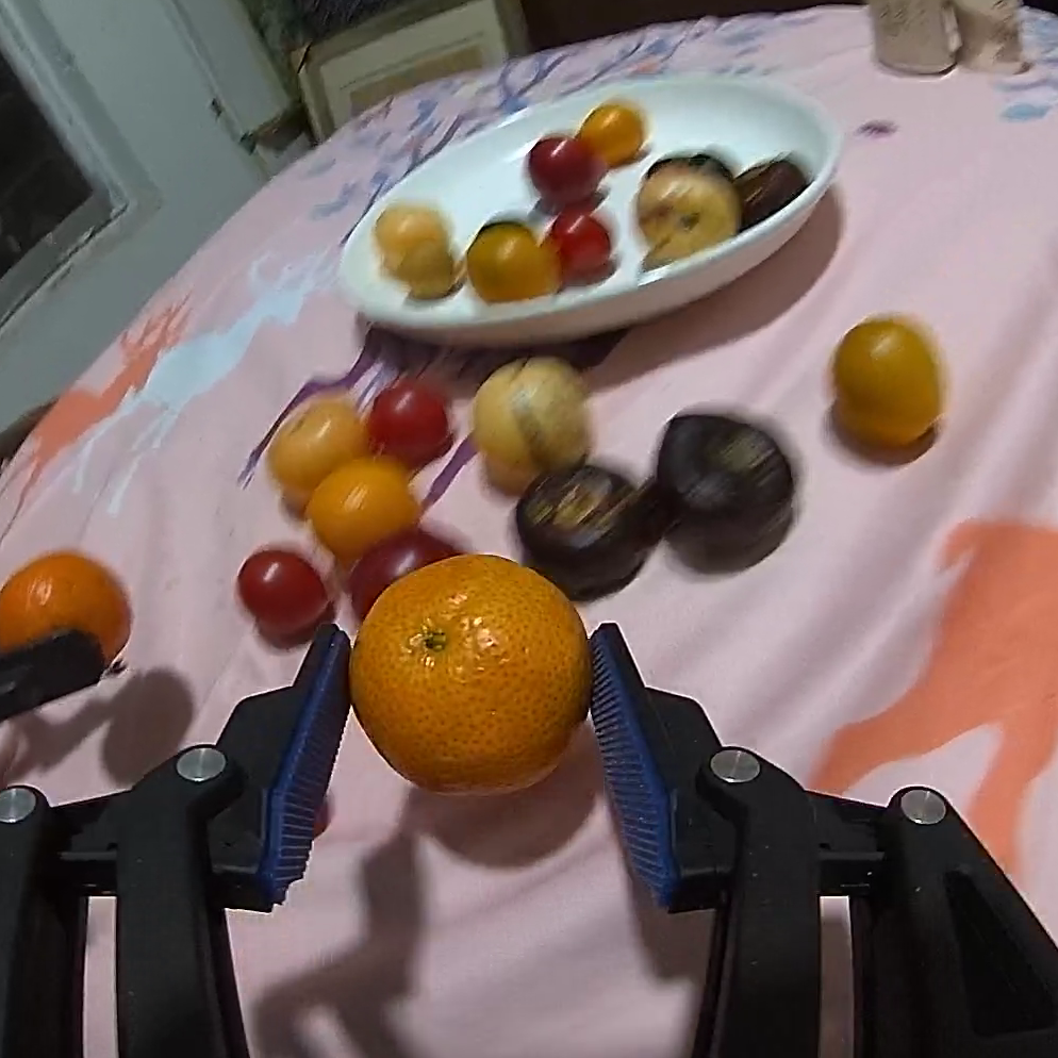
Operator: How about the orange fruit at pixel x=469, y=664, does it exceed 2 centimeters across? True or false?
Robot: true
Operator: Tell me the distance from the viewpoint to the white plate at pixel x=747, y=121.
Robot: approximately 29.9 centimeters
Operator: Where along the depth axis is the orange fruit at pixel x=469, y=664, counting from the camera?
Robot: approximately 10.5 centimeters
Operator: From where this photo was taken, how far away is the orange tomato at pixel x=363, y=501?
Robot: approximately 19.9 centimeters
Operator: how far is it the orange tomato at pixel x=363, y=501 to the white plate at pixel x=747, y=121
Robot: approximately 29.2 centimeters
